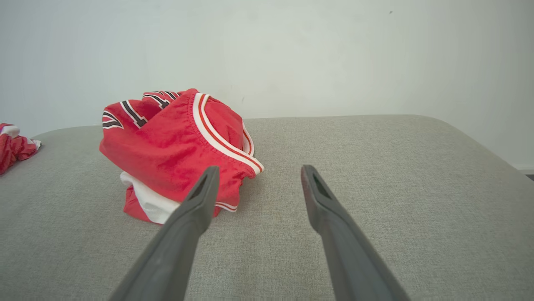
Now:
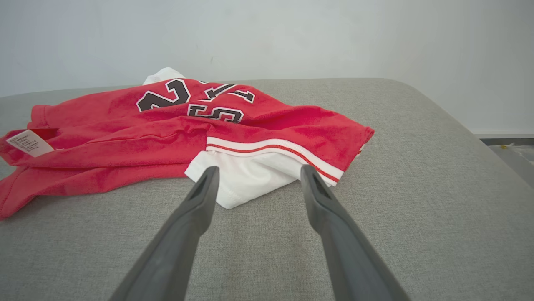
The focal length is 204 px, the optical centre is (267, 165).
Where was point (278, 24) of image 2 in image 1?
[307, 66]
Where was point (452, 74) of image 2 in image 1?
[487, 108]
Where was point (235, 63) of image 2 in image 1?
[266, 101]
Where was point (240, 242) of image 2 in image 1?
[283, 292]
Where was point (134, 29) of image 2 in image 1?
[177, 73]
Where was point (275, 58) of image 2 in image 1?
[304, 96]
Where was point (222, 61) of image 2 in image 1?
[254, 100]
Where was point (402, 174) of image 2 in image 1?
[455, 220]
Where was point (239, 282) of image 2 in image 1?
out of view
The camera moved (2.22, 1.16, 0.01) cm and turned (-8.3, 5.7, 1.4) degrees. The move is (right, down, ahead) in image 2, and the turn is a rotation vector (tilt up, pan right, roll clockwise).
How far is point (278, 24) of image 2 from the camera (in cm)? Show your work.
In image 1: (307, 66)
Lens distortion: small
Corrected for the turn = (307, 66) rotated by (8.3, -5.7, -1.4) degrees = (286, 27)
Parallax in x = 286 - 278 = 8 px, too small to triangulate
Depth ≈ 51.7 cm
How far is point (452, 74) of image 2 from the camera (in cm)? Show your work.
In image 1: (487, 108)
Lens distortion: too large to triangulate
Depth ≈ 60.0 cm
